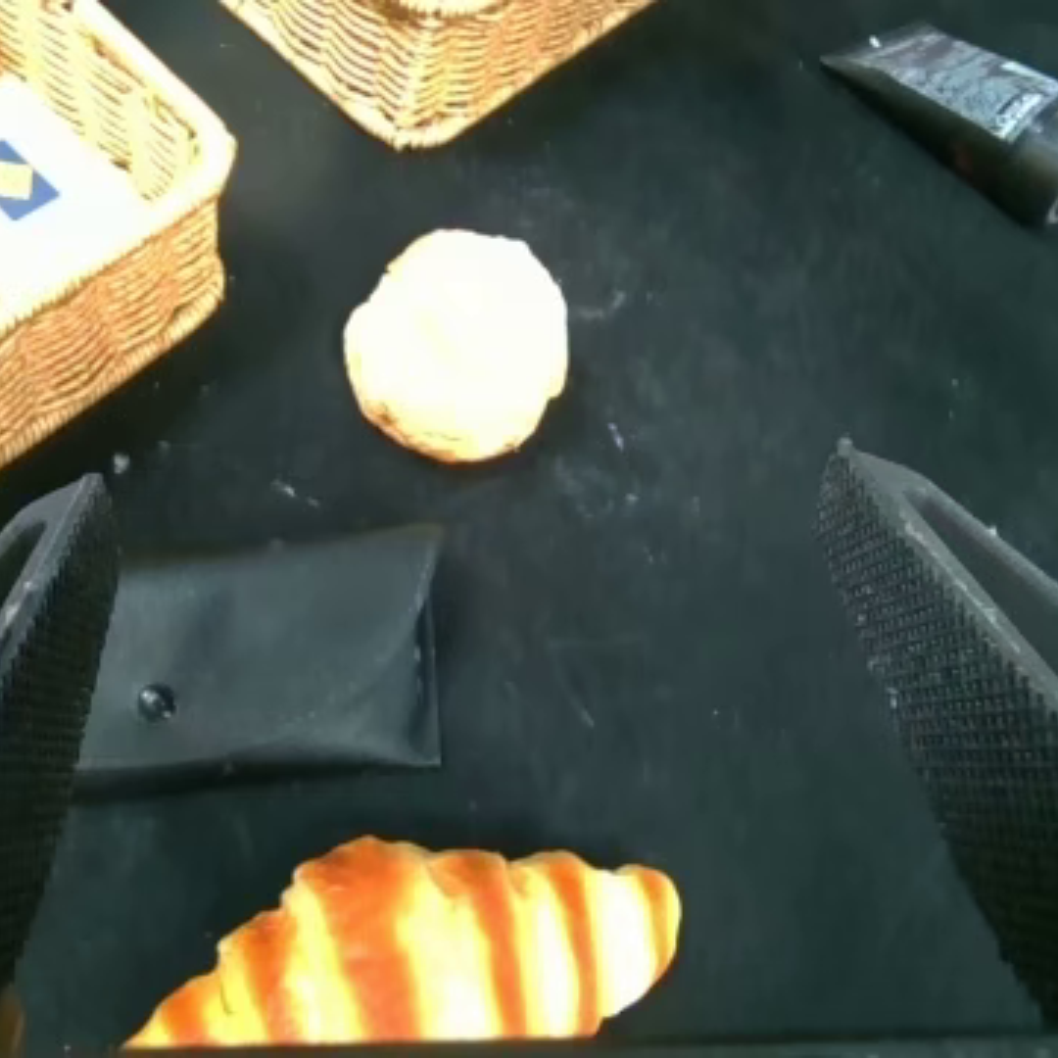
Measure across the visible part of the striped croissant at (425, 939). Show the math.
Actual size ≈ 12.6 cm
Endpoints: (219, 945), (680, 933)
Size in pixels = sqrt((680 - 219)^2 + (945 - 933)^2) = 461 px
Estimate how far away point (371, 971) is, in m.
0.224
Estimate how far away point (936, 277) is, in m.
0.416
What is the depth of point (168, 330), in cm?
33.0
